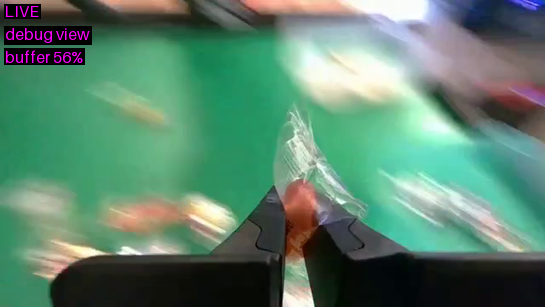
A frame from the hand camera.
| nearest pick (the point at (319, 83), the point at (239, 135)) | The point at (239, 135). |
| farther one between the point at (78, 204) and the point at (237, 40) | The point at (237, 40). |
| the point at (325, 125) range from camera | 14.1 inches. |
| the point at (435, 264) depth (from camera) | 1.4 inches. |
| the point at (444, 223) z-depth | 11.1 inches. |
